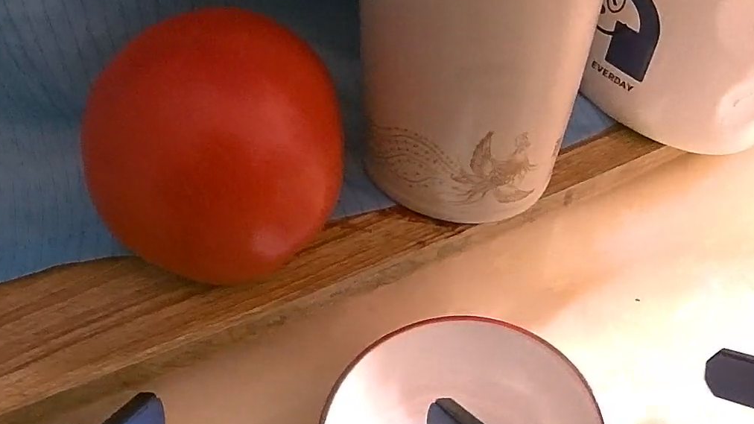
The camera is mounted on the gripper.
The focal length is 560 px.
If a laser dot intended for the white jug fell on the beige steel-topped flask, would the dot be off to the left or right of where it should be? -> Left
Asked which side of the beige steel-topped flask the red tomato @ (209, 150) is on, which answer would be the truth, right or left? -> Left
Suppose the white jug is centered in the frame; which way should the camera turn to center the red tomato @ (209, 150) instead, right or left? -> Left
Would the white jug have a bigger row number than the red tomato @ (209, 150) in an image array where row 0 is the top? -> No
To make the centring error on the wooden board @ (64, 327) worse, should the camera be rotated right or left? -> Right
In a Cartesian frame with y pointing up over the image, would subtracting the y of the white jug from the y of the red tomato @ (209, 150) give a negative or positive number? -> Negative
